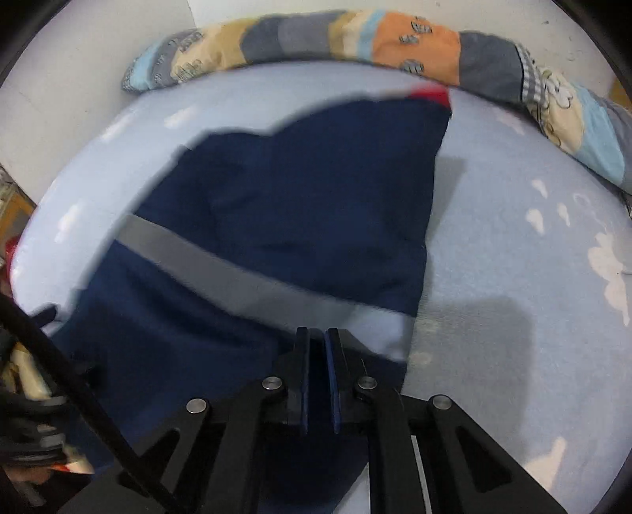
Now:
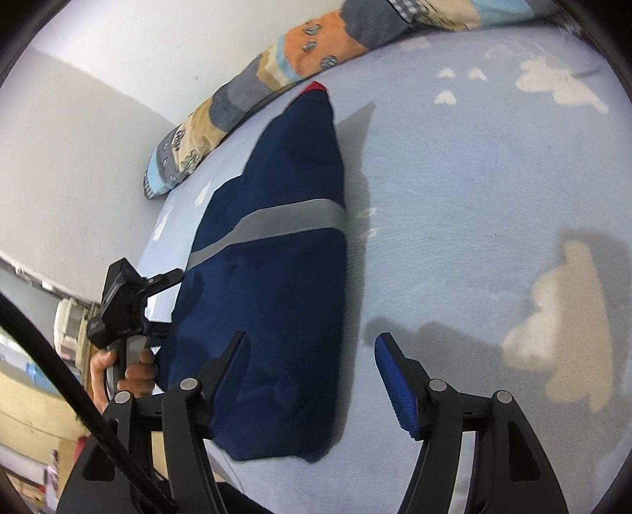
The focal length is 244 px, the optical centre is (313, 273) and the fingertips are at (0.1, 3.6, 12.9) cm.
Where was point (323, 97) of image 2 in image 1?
[444, 120]
